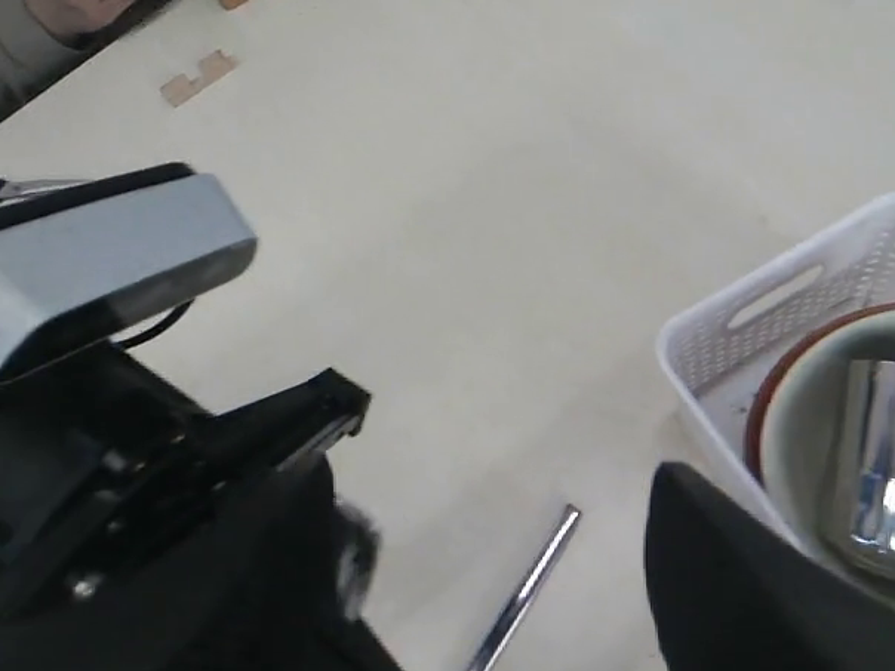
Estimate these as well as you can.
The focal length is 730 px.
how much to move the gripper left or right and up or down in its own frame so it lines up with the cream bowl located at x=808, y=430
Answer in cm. 14.8 to the right, then 8.3 down
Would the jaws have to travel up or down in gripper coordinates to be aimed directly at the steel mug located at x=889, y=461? down
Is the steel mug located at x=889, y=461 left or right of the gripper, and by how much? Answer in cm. 16.3 to the right
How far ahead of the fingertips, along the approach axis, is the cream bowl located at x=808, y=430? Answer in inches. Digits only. 7.3
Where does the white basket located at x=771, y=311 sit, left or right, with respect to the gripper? right
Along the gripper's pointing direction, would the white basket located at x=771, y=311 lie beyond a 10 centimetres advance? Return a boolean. true
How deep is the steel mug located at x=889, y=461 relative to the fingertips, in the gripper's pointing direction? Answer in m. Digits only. 0.149
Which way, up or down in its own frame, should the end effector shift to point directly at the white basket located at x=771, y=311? down
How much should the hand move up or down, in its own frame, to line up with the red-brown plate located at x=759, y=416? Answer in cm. 9.1 down
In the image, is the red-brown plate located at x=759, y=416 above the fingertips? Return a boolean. true
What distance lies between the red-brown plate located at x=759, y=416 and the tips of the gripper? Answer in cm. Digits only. 27.0
